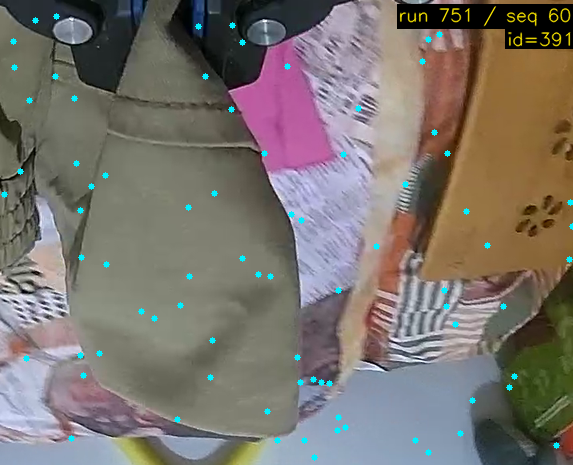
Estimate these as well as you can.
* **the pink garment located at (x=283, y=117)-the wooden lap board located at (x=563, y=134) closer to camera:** the pink garment
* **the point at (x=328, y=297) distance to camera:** 22.4 inches
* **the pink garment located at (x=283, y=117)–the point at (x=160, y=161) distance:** 13.1 inches
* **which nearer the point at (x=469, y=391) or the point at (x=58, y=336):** the point at (x=58, y=336)
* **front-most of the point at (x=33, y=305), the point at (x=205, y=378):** the point at (x=205, y=378)
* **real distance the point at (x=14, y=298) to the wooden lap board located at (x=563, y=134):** 26.3 inches
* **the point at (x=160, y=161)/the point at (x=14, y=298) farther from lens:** the point at (x=14, y=298)
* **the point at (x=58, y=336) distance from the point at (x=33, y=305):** 2.1 inches
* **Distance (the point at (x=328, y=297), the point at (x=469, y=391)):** 45.0 inches
